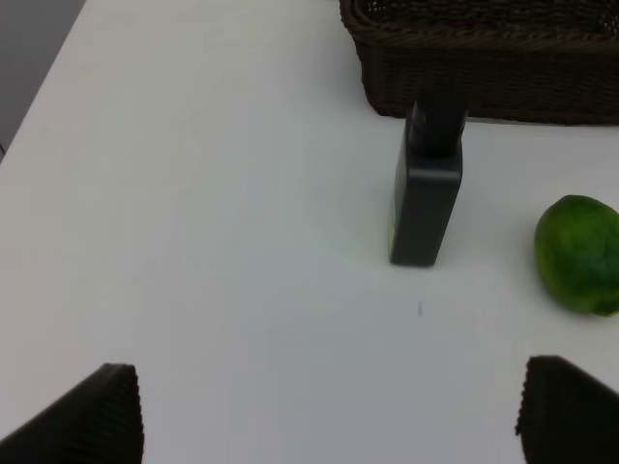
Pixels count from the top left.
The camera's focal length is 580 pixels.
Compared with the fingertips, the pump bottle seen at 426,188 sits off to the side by 6.6 cm right.
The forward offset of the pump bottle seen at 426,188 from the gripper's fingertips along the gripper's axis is 23.4 cm.
